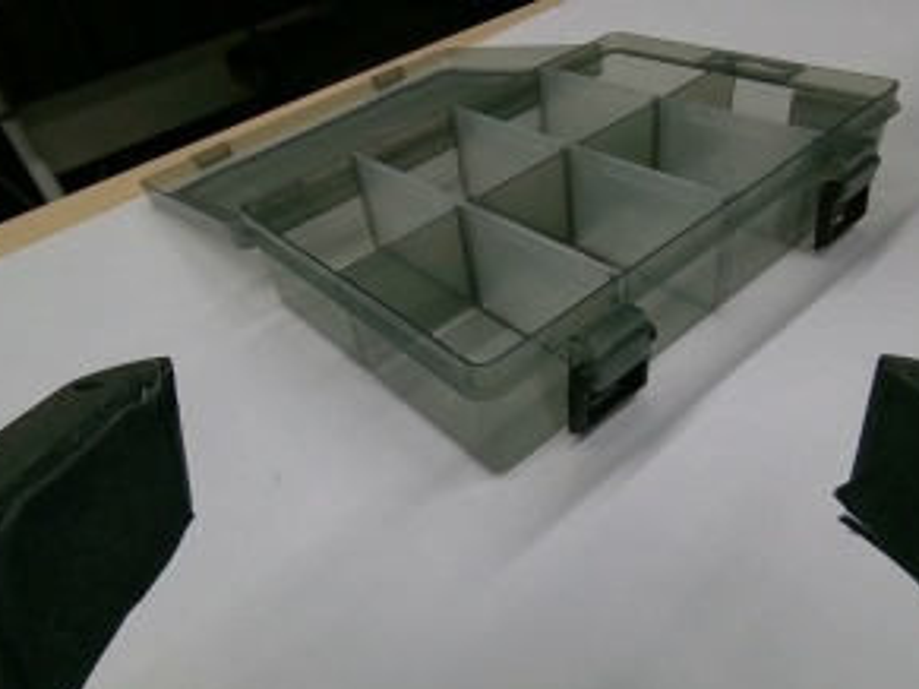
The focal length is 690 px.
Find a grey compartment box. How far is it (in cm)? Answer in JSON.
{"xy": [491, 304], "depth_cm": 23.3}
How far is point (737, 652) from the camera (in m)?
0.14
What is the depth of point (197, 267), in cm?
29.2
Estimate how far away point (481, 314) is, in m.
0.24
